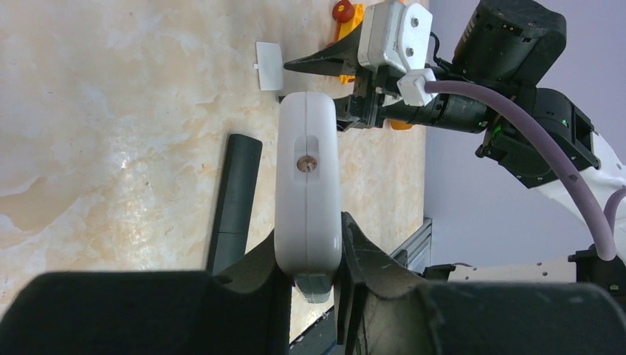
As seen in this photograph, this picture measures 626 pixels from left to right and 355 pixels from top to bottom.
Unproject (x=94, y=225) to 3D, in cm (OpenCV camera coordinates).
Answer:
(-15.6, 3.3, 22.1)

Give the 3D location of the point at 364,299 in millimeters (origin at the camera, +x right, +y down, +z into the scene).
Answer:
(11, 30, 79)

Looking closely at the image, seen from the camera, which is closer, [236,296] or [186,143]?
[236,296]

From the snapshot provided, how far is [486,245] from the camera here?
2.740 ft

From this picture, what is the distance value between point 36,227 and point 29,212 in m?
0.01

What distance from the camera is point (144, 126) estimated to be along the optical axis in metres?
0.24

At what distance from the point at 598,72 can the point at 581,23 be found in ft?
0.35

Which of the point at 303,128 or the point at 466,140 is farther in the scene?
the point at 466,140

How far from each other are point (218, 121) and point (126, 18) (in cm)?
10.4

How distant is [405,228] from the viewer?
0.75 m

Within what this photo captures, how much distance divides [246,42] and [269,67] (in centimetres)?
3.7

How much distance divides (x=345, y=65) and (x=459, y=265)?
43.6 cm

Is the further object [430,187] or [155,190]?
[430,187]

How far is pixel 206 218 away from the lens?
296mm

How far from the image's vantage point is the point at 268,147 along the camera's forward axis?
355mm

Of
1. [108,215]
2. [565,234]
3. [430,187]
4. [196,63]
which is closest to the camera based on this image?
[108,215]

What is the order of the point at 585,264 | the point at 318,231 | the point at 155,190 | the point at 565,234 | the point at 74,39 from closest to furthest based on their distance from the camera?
1. the point at 318,231
2. the point at 74,39
3. the point at 155,190
4. the point at 585,264
5. the point at 565,234

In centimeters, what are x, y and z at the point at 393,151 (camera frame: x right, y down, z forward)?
(15.3, -5.3, 64.8)

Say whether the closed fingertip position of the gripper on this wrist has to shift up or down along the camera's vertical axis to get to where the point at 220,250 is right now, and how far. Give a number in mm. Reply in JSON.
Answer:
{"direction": "down", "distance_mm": 49}

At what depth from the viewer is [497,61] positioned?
0.25 m

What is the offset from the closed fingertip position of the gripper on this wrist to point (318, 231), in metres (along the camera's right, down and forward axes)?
(0.000, -0.005, -0.065)

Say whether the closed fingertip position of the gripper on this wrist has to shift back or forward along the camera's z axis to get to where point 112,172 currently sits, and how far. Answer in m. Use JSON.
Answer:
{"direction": "forward", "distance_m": 0.078}

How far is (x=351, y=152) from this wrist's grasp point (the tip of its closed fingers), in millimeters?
366

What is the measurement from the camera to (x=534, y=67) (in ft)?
0.83

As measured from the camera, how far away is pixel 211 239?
0.30 metres

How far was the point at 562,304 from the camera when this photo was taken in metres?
0.03

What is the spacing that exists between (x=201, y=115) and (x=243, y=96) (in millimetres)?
54
